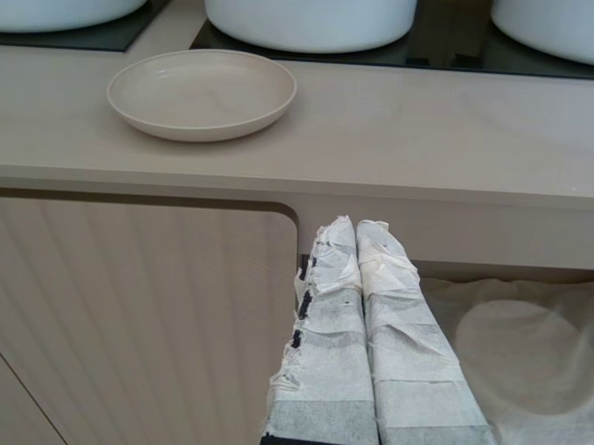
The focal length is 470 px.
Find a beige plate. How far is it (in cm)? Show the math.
Location: (198, 95)
Edges: (108, 95), (294, 95)
Apparent span = 294 − 108 = 186 px
Real span ≈ 19.3 cm
Depth = focal length × real span / apparent span = 470 × 19.3 / 186 = 48.8 cm
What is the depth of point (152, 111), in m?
0.499
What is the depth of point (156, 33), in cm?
66.4
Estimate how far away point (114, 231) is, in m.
0.471
